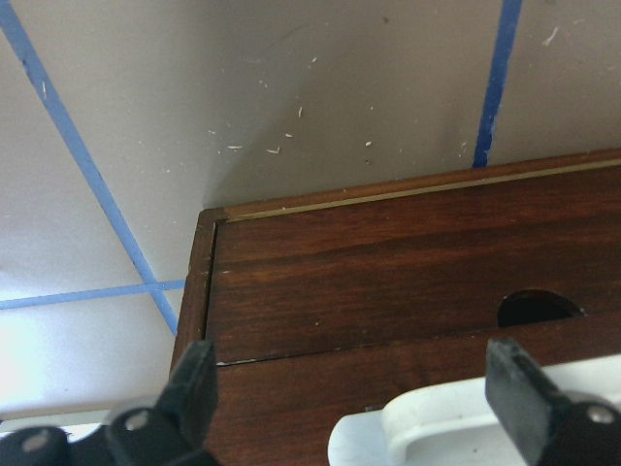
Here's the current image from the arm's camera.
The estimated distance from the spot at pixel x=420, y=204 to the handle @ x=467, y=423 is 13.8 cm.
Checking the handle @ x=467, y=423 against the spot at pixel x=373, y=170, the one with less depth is the handle @ x=467, y=423.
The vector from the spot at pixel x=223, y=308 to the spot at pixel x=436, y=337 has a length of 10.7 cm.
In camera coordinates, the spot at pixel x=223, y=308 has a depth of 23.6 cm.
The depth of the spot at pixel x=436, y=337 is 20.7 cm.
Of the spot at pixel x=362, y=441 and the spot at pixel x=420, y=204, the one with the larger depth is the spot at pixel x=420, y=204.
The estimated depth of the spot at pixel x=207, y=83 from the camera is 23.9 cm.
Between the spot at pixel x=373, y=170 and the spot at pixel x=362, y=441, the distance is 16.7 cm.
